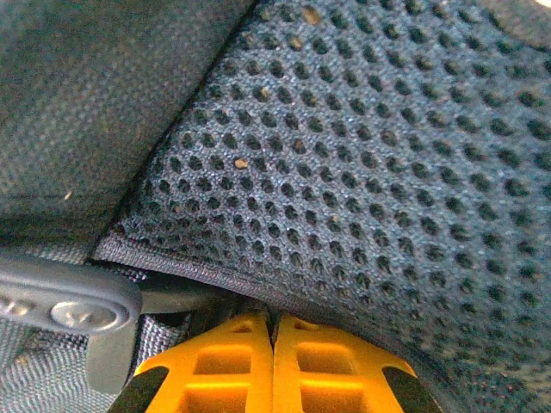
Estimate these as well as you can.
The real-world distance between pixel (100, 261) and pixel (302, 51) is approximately 7.2 centimeters.
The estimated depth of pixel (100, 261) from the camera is 8.6 centimeters.
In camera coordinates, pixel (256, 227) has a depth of 8.4 centimeters.
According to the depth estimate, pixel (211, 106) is 7.9 centimeters from the camera.
